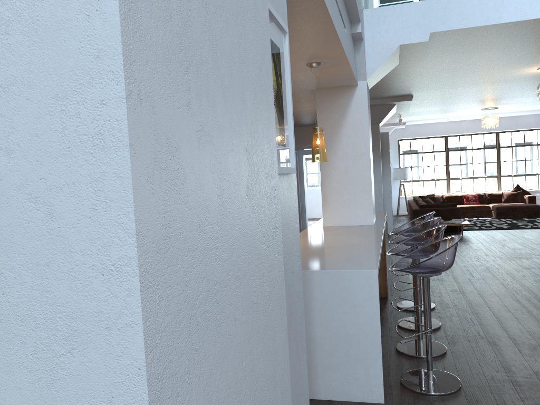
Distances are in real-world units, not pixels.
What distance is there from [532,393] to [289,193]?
97.4 inches

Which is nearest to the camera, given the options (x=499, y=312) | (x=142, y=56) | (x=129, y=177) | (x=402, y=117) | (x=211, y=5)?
(x=129, y=177)

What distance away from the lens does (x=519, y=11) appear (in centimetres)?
497

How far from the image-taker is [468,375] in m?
3.30

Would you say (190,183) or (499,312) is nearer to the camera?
(190,183)

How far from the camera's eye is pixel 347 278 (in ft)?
9.78

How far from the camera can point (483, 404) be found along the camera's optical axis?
289cm

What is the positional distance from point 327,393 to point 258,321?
249cm

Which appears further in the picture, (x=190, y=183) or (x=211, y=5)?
(x=211, y=5)

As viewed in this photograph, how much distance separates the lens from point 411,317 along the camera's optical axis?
4636 mm

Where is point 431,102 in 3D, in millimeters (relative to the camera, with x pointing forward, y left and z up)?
(10658, -3671, 2277)

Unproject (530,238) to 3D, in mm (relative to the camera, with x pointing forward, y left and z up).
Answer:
(9170, -5113, -708)

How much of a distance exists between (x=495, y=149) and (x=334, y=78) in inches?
480

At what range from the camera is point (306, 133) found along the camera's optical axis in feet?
31.4

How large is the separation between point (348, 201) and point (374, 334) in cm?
275

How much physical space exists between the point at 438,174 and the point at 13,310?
16356 millimetres

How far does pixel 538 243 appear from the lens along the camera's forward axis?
28.1 ft

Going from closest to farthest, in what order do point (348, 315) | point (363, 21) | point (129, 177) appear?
point (129, 177) < point (348, 315) < point (363, 21)

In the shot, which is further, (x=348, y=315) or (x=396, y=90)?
(x=396, y=90)

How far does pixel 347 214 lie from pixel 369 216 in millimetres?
265

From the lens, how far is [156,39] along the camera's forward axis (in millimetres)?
515

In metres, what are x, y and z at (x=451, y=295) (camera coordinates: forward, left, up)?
(5.41, -2.10, -1.08)

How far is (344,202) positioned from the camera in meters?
5.57
